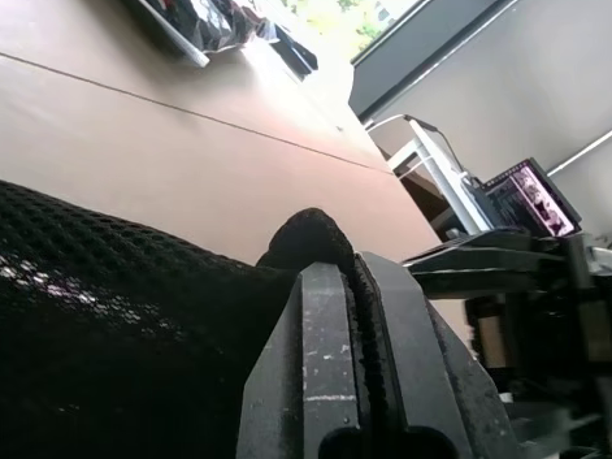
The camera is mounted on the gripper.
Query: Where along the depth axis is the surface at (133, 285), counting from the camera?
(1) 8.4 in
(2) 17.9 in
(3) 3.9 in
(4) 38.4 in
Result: 3
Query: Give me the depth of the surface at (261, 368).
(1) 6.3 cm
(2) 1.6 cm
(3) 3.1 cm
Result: 1
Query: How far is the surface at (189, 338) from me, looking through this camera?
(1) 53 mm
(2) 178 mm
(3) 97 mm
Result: 3
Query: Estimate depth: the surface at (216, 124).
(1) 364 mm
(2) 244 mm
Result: 1
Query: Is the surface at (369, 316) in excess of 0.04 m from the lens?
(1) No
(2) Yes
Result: 2
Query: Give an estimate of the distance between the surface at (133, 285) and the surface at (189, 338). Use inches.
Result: 0.6 in
